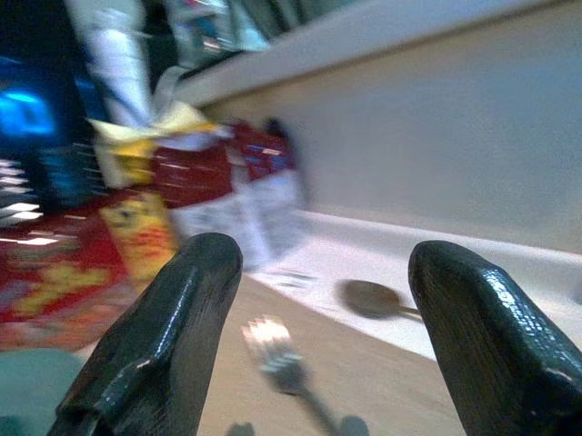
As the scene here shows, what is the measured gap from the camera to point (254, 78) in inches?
16.88

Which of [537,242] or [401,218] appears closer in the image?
[537,242]

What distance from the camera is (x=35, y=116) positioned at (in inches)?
19.20

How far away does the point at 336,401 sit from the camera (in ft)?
0.752

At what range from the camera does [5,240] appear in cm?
32.3

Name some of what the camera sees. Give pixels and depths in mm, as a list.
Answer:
- fork (279, 356): 276 mm

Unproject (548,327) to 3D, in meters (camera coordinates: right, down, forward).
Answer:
(0.043, 0.018, 0.061)

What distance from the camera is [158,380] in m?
0.059

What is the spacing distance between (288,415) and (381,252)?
0.216 m

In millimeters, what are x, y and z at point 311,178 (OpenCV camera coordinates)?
(24, -52, 473)

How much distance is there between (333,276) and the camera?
385mm

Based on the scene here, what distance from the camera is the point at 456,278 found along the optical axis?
7.8cm

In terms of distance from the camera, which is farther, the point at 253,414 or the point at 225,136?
the point at 225,136

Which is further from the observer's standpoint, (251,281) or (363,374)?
(251,281)

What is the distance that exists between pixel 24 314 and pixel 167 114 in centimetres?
36.5

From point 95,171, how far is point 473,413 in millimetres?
573

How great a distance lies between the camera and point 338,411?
22.1 centimetres

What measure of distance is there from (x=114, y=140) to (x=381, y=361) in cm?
43.0
